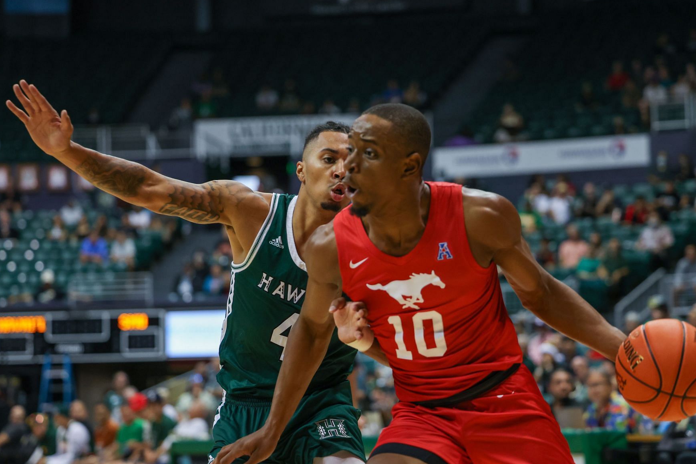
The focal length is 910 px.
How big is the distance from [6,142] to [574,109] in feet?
46.0

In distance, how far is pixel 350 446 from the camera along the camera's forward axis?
3.84 m

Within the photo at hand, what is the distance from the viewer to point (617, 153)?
1828cm

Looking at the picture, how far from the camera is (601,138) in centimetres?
1847

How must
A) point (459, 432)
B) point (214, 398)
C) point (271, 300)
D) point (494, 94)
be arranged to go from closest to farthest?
point (459, 432), point (271, 300), point (214, 398), point (494, 94)

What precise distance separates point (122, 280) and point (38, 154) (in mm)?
6749

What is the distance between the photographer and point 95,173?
155 inches

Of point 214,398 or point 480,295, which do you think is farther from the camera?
point 214,398

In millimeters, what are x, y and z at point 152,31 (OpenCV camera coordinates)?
(-5958, -6136, 27749)

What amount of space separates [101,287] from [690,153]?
457 inches

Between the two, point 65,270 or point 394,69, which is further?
point 394,69

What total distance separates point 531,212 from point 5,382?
10.2 m

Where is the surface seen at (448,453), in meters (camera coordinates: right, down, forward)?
(0.36, 0.80, 3.27)

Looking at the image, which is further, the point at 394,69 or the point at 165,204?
the point at 394,69

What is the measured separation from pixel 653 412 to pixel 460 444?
799mm

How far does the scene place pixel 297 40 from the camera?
86.0ft

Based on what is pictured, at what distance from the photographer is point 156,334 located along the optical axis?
51.1ft

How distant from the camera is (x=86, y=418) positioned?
1355 cm

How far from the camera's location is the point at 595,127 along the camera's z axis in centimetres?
1907

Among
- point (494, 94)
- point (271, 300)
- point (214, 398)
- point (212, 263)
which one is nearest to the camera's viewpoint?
point (271, 300)

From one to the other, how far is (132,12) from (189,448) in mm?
21148

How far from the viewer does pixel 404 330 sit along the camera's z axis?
10.9 feet

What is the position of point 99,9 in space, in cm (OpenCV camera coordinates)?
(-760, -680, 2778)
